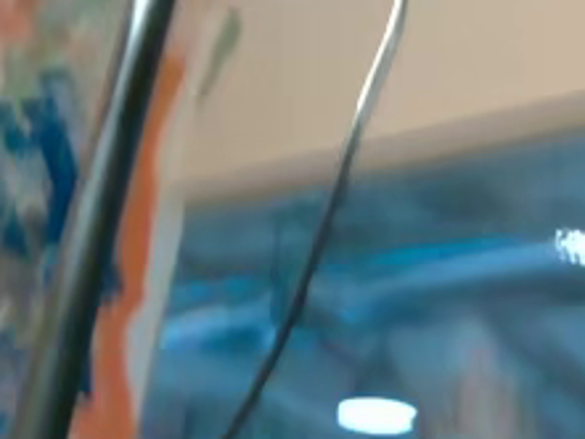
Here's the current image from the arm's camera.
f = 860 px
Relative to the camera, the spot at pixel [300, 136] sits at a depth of 145.1 cm.
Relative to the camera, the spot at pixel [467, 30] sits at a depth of 135.7 cm.
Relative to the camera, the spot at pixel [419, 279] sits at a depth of 149.7 cm.
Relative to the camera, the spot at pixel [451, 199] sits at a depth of 139.4 cm.
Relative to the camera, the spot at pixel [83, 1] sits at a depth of 141.9 cm.
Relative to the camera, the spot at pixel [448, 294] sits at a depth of 147.6 cm.
